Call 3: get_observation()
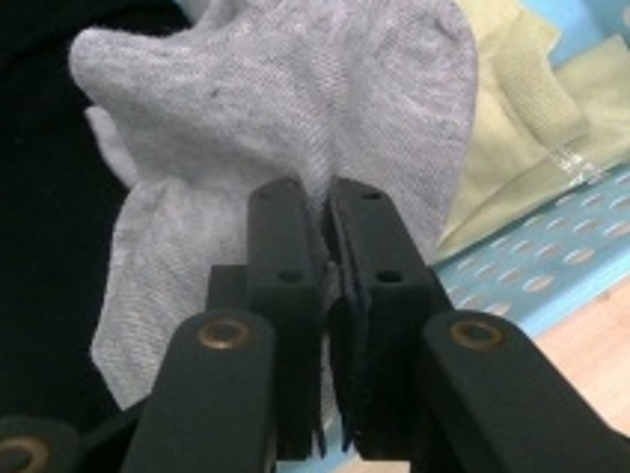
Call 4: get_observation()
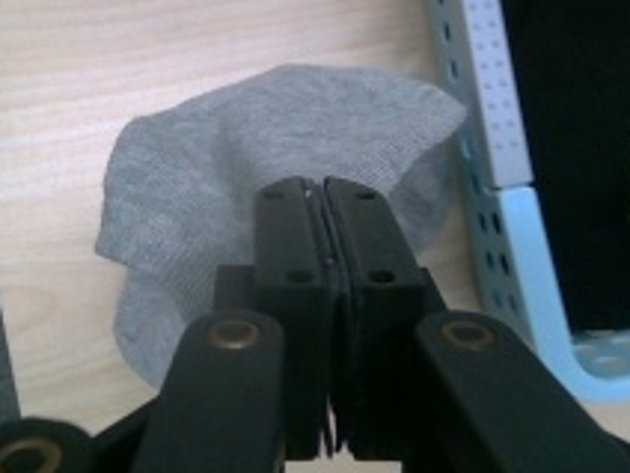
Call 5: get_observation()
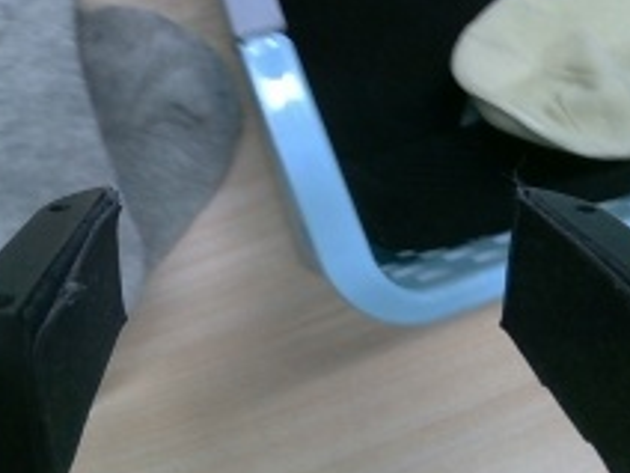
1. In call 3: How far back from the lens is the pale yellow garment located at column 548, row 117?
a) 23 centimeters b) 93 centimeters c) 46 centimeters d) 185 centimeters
a)
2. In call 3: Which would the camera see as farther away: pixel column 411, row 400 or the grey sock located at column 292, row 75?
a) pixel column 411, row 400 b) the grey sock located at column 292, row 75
b)
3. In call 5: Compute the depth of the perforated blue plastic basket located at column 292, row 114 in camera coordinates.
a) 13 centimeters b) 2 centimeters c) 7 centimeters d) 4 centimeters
a)
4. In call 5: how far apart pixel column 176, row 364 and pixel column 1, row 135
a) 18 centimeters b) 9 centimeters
b)
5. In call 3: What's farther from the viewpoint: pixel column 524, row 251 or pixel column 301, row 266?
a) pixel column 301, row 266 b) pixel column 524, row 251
b)
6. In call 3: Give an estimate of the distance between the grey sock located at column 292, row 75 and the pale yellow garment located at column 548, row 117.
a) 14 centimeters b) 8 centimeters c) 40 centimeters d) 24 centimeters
a)
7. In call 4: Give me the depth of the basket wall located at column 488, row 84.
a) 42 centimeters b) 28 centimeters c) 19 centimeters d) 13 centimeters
c)
